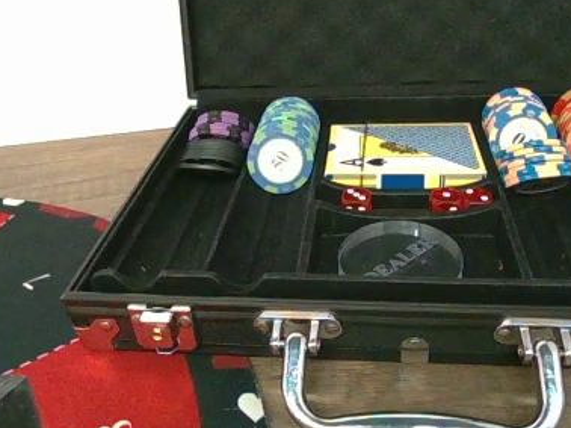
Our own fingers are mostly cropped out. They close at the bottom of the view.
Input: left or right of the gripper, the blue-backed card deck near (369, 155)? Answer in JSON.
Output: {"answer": "right"}
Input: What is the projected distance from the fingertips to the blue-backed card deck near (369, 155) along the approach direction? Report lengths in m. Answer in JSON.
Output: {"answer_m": 0.262}
